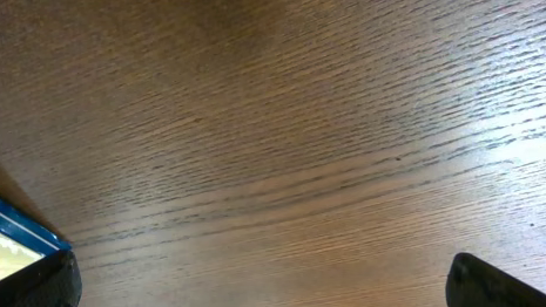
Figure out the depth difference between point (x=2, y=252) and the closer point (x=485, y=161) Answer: approx. 0.030 m
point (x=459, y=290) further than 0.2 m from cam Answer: no
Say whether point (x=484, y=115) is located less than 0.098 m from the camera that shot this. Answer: no
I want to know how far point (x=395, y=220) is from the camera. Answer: approx. 0.188 m
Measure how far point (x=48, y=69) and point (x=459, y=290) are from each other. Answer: approx. 0.158 m
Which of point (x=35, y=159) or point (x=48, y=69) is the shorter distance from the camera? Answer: point (x=48, y=69)
